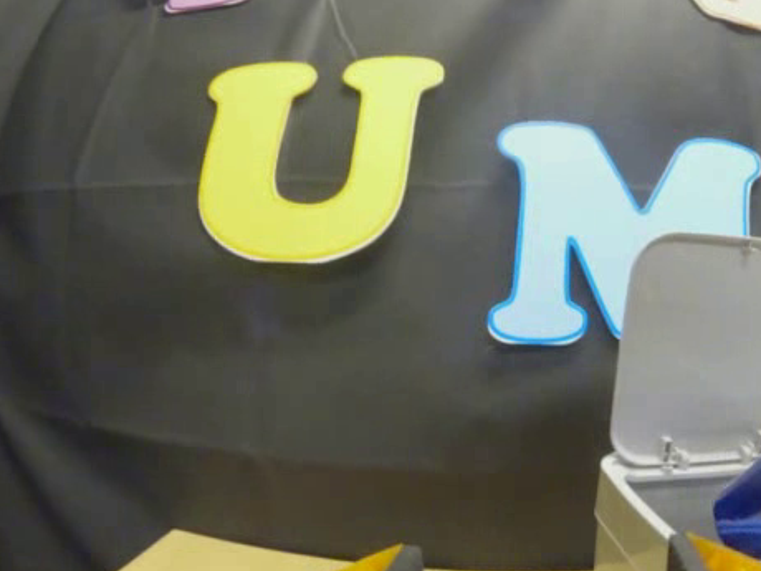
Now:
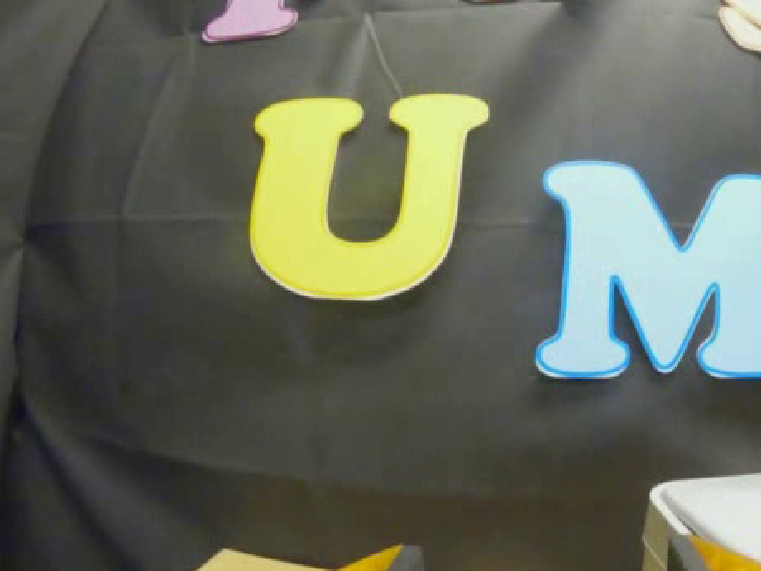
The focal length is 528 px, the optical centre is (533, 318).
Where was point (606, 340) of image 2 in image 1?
[562, 304]
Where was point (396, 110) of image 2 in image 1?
[350, 72]
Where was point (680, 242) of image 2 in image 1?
[640, 204]
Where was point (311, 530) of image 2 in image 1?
[260, 508]
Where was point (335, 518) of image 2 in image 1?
[283, 495]
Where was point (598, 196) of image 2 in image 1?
[554, 156]
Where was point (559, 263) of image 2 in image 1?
[514, 225]
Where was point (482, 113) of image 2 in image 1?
[437, 74]
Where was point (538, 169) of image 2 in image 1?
[494, 130]
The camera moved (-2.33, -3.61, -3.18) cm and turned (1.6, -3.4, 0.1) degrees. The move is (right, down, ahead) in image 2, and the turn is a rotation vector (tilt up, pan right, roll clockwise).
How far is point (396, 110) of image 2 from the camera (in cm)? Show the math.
In image 1: (350, 72)
Lens distortion: too large to triangulate
Estimated depth: about 76.9 cm
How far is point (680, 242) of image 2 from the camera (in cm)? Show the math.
In image 1: (640, 204)
Lens distortion: too large to triangulate
Estimated depth: about 77.2 cm
